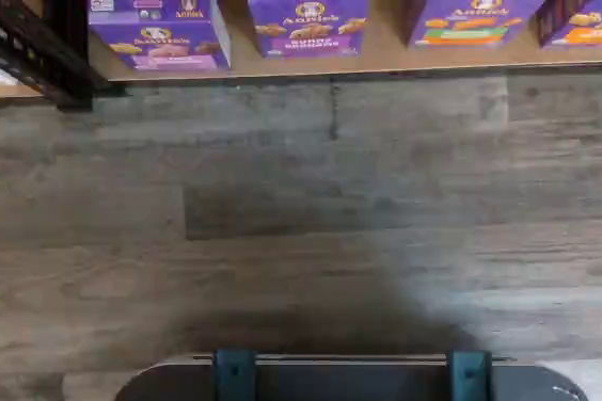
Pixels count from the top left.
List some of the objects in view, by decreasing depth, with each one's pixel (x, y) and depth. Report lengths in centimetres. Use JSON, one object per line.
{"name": "purple snack box", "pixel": [283, 28], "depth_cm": 80.6}
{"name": "purple snack box", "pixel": [158, 35], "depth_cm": 76.5}

